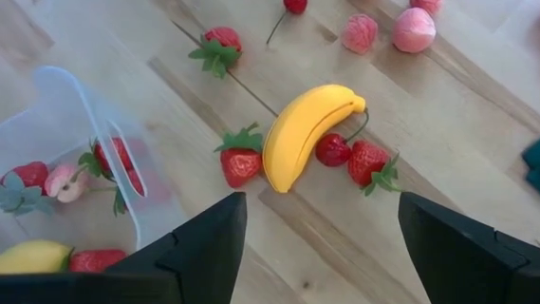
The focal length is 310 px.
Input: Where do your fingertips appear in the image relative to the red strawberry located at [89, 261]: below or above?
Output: In the image, the fingertips are above the red strawberry located at [89, 261].
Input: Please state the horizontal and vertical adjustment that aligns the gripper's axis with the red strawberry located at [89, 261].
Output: The gripper should go 161 mm left and 91 mm down.
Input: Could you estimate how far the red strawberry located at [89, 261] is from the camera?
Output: 215 mm, roughly.
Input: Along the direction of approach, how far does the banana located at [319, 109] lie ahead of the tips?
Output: 125 mm from the fingertips.
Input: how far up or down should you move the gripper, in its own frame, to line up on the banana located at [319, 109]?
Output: Around 6 mm up, I think.
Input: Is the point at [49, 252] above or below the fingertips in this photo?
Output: In the photo, the point at [49, 252] is below the fingertips.
